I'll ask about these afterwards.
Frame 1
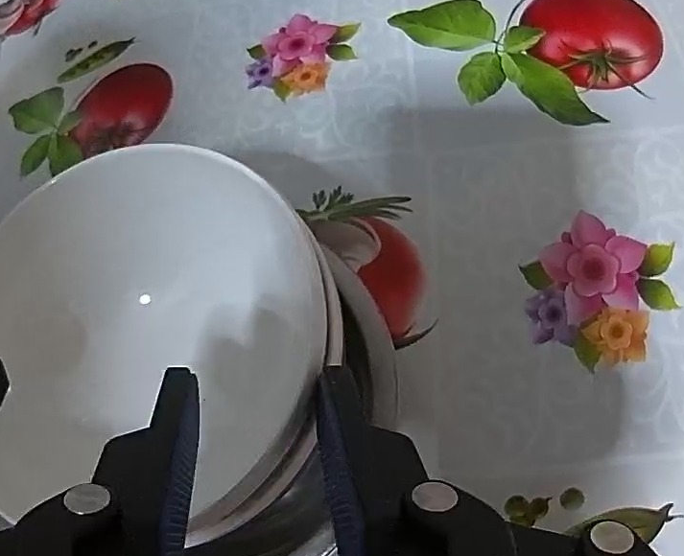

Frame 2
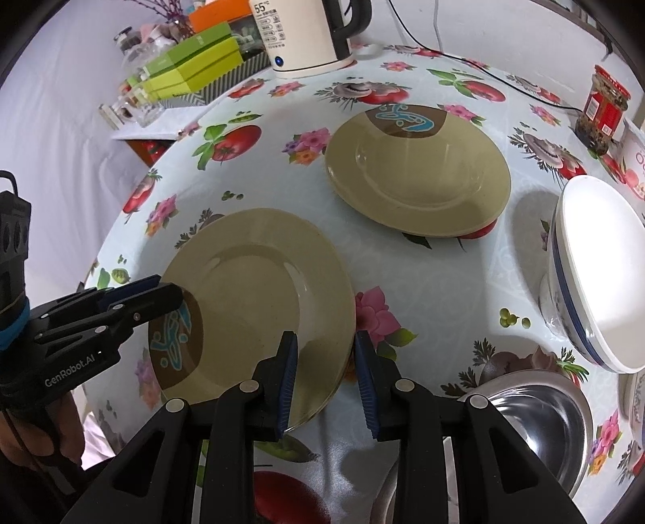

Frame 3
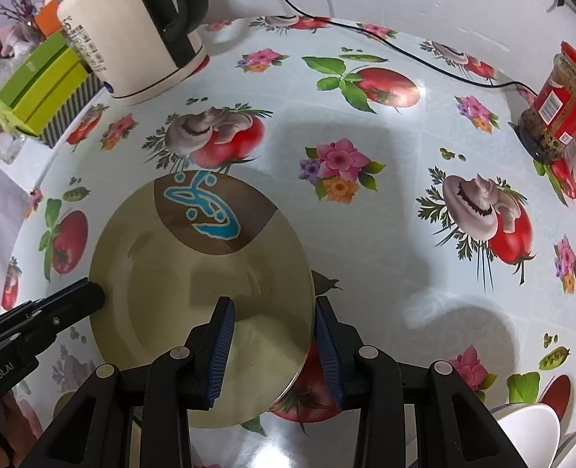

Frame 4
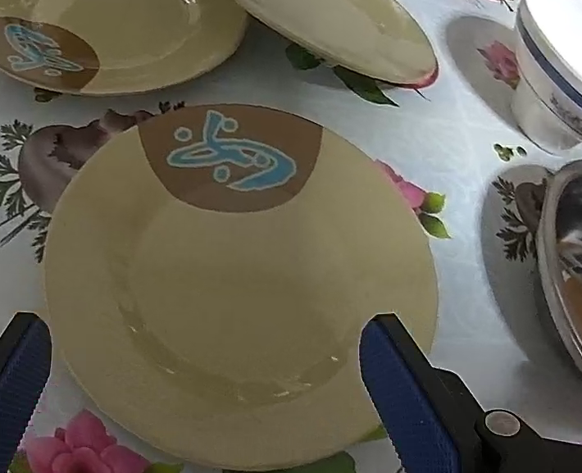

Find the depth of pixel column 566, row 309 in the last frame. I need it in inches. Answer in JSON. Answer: {"value_in": 7.2}
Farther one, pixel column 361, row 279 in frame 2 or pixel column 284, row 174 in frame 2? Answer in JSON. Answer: {"value": "pixel column 284, row 174 in frame 2"}
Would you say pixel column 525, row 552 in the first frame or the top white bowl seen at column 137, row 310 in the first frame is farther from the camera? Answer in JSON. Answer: {"value": "top white bowl seen at column 137, row 310 in the first frame"}
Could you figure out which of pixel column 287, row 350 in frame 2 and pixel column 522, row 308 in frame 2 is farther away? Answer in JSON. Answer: {"value": "pixel column 522, row 308 in frame 2"}
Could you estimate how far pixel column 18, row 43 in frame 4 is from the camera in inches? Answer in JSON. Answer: {"value_in": 7.9}
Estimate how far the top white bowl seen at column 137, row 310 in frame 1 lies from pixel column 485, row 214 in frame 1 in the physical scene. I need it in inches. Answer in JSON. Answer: {"value_in": 5.1}
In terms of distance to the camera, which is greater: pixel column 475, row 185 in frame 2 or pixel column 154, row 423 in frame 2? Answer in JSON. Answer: {"value": "pixel column 475, row 185 in frame 2"}
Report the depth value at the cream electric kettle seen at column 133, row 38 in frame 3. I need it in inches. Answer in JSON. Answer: {"value_in": 6.6}
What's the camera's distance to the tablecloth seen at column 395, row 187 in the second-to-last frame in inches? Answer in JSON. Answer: {"value_in": 6.6}
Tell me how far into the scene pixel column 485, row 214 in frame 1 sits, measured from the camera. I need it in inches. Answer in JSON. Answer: {"value_in": 8.6}
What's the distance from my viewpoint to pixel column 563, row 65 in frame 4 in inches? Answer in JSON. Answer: {"value_in": 8.5}
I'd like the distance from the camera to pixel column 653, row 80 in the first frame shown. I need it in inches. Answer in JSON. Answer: {"value_in": 8.6}
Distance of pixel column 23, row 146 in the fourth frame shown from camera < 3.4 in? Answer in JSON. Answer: {"value": false}
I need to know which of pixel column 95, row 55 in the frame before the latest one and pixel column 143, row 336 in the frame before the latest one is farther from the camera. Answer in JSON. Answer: {"value": "pixel column 95, row 55 in the frame before the latest one"}
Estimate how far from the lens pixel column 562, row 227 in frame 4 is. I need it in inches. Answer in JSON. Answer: {"value_in": 9.3}
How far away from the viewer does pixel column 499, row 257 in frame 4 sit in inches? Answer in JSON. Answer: {"value_in": 9.1}
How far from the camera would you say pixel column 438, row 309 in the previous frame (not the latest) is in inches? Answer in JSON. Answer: {"value_in": 5.3}
